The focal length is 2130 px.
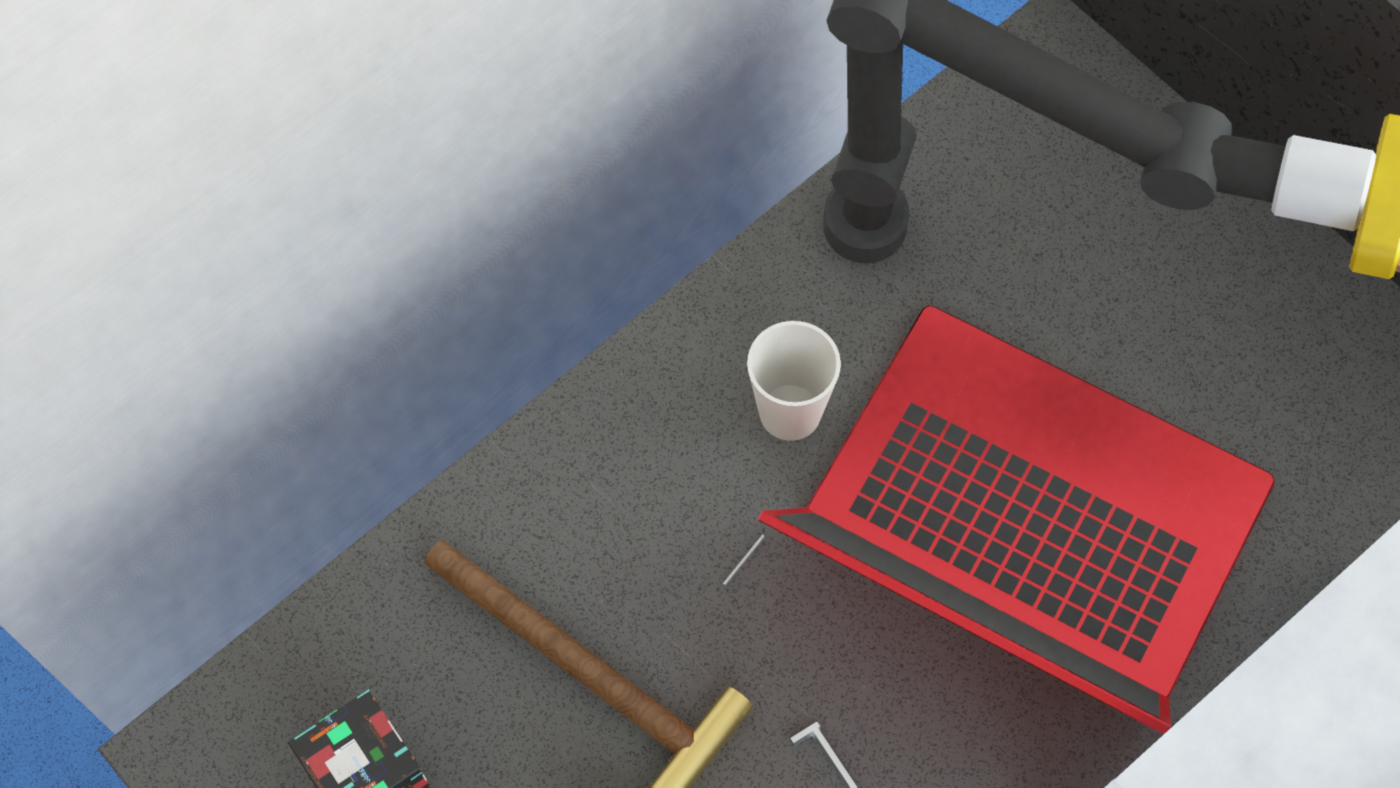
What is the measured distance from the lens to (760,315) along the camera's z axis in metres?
1.837

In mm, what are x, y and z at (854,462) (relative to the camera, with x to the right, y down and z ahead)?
(128, 57, 1770)

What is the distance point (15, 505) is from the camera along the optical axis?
180.6cm

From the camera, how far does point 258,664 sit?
1.718 meters

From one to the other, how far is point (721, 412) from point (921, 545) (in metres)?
0.205

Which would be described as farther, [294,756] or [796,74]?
[796,74]

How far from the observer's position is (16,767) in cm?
245.0

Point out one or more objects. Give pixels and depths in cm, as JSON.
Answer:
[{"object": "laptop", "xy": [1035, 513], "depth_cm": 174.9}, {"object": "hex key", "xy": [827, 751], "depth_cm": 167.7}]

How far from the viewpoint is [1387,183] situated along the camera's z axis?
1.549m

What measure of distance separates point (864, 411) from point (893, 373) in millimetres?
43

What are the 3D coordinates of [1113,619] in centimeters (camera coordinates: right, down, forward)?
(33.2, 18.1, 171.3)

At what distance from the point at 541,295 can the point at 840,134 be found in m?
0.483

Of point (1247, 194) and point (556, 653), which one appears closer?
point (1247, 194)

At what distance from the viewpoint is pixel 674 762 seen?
5.441 feet

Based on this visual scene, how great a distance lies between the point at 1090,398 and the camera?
70.49 inches

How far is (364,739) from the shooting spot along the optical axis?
1.553 m

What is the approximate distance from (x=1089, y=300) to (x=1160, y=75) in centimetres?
23.7
